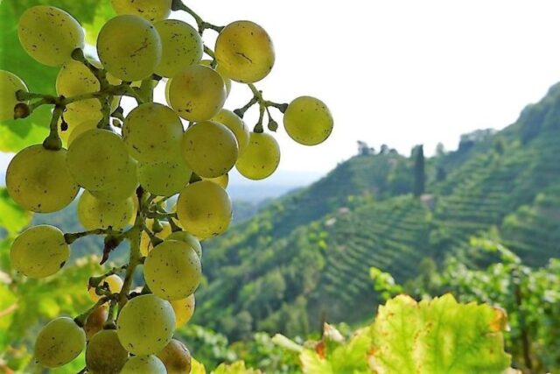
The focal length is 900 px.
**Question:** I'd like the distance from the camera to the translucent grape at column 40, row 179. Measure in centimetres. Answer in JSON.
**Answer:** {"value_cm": 19.0}

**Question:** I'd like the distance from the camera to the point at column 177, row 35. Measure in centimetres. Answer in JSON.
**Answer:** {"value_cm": 20.7}

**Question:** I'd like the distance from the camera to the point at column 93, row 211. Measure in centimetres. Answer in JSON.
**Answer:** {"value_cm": 21.1}

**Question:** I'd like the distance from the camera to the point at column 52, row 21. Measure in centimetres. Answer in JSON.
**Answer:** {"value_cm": 21.3}

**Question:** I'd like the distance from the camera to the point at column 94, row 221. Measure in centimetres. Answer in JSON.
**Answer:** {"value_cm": 21.1}

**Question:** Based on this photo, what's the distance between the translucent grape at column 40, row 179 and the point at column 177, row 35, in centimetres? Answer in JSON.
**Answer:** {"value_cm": 4.6}

